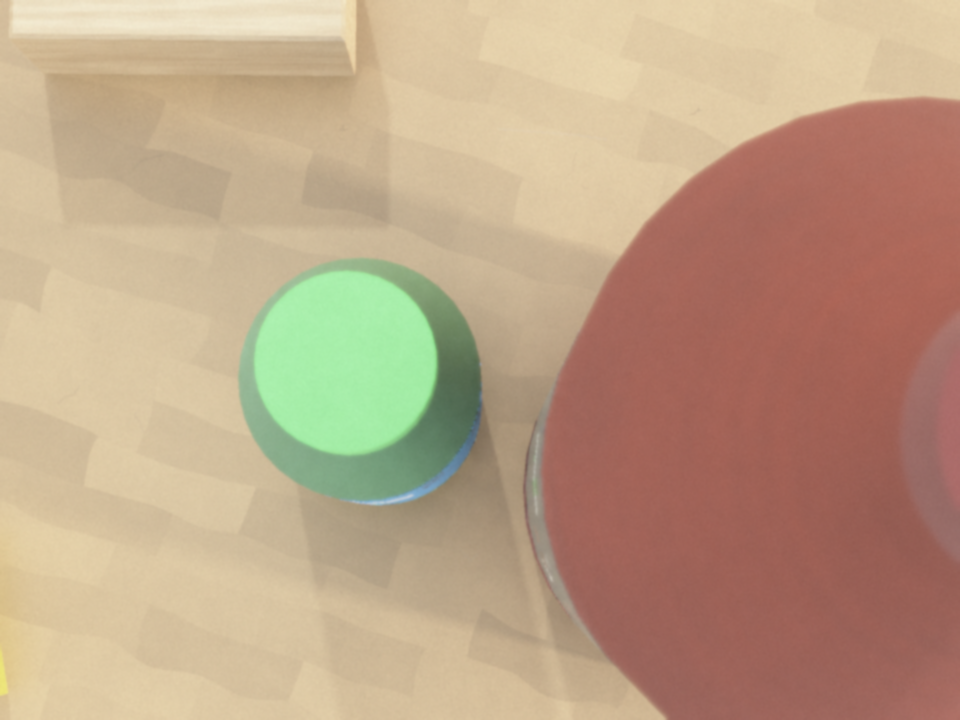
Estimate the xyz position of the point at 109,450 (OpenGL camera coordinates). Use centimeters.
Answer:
(-8.4, -2.1, -49.3)

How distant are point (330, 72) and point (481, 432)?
89 millimetres

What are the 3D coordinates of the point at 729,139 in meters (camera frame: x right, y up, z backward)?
(0.057, 0.051, -0.498)

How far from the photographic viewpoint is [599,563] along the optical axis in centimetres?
25.4

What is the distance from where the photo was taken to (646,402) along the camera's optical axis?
0.801 feet

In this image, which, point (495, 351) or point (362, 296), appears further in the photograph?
point (495, 351)

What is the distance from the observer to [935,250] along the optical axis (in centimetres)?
21.9

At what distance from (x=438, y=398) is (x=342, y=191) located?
5.01 inches

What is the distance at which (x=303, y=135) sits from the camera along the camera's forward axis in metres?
0.50

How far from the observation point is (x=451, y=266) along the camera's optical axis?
1.627 ft

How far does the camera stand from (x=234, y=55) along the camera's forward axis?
0.48 metres

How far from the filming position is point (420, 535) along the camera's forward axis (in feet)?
1.61

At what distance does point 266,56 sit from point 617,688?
161 mm

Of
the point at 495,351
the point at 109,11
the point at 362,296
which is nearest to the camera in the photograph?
the point at 362,296

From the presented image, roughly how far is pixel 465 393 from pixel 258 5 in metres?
0.12

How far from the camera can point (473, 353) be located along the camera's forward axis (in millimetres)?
398

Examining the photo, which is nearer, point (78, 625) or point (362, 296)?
point (362, 296)

